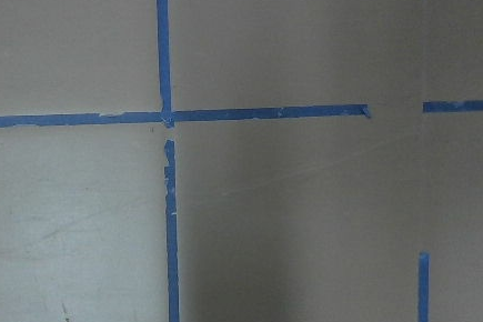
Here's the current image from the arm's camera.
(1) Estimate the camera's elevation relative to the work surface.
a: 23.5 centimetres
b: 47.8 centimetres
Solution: b: 47.8 centimetres
